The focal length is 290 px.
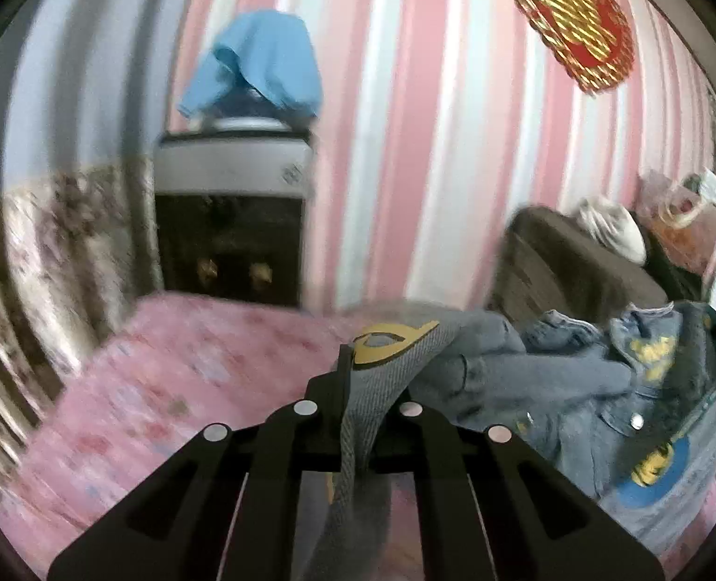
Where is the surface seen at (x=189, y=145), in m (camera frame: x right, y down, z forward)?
(-0.327, -0.280, 0.439)

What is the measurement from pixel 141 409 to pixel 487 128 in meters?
1.021

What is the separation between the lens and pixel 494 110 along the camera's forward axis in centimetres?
69.0

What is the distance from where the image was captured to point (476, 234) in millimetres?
895

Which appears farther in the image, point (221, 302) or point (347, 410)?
point (221, 302)

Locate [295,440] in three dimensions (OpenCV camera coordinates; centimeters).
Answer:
(-1.7, 4.1, 7.0)

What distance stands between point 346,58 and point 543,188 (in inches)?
30.18

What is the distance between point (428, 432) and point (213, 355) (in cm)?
34.3

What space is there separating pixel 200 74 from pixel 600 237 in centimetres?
117.7

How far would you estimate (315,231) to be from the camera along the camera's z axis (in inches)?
35.00

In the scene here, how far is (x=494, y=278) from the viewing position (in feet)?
3.212

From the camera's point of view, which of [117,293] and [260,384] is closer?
[260,384]

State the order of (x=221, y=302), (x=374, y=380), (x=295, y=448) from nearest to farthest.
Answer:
(x=295, y=448), (x=374, y=380), (x=221, y=302)

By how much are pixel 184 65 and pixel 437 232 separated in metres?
0.997

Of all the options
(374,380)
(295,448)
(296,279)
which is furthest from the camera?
(296,279)

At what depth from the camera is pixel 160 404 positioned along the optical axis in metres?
0.247

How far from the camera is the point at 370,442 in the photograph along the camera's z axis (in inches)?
2.93

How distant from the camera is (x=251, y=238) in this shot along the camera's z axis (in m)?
0.561

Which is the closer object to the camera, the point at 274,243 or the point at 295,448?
the point at 295,448

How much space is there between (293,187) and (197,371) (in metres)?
0.358

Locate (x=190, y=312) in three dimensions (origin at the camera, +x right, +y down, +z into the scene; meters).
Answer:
(-0.271, 0.036, 0.411)

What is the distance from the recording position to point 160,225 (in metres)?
0.516

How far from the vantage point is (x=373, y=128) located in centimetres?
73.7
